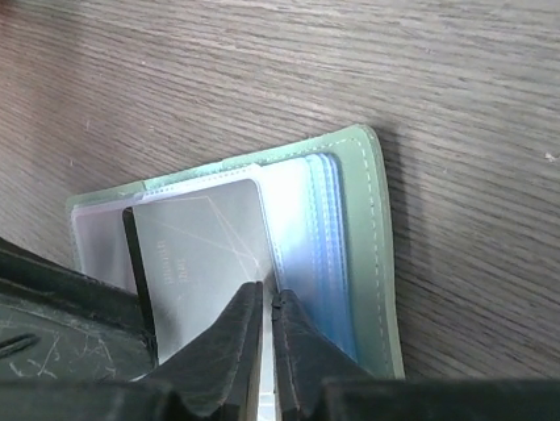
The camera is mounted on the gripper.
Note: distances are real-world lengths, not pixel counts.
Judging from the image, how far is the point at (410, 275) from the point at (479, 328)? Roughly is fine.
2 centimetres
Camera-to-point at (505, 330) range?
a. 20 centimetres
b. 12 centimetres
b
Can you tell how far the point at (317, 229) is from the camera?
a. 14 centimetres
b. 23 centimetres
a
Can you tell how far the point at (458, 76) is from the camera?
a. 5 centimetres
b. 12 centimetres
c. 3 centimetres
d. 8 centimetres
b
What's the length of the vector from the point at (375, 276) to the point at (505, 330)?
a. 3 centimetres
b. 2 centimetres
c. 1 centimetre
a
What depth would a depth sensor at the camera report for the point at (479, 328)?
a. 25 centimetres
b. 12 centimetres
b
